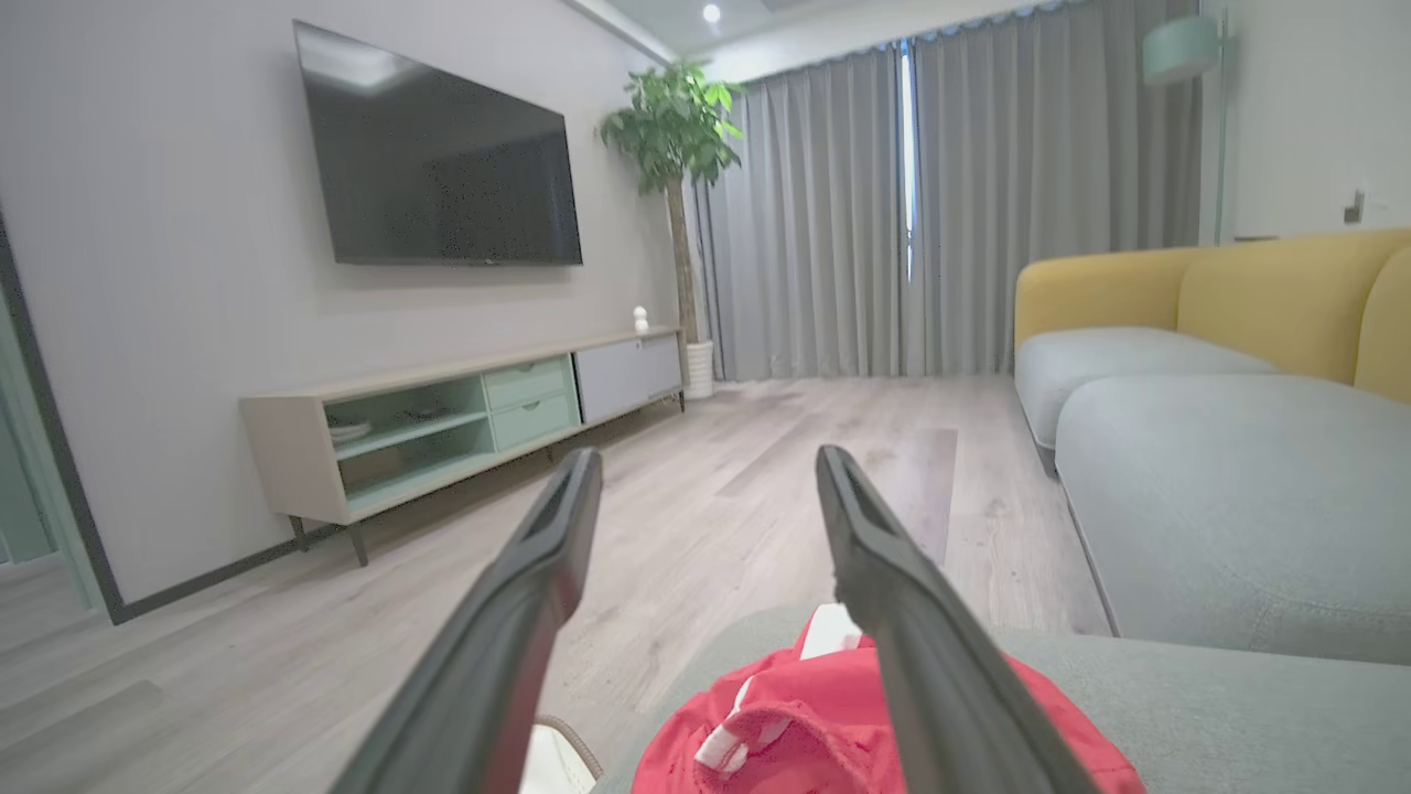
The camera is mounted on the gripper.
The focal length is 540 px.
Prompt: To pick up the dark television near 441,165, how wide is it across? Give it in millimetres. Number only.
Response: 734

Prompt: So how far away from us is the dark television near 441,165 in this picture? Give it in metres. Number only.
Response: 2.003

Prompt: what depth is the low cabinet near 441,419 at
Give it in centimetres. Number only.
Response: 183.0

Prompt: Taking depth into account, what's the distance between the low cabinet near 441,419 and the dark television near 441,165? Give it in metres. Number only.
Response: 0.979

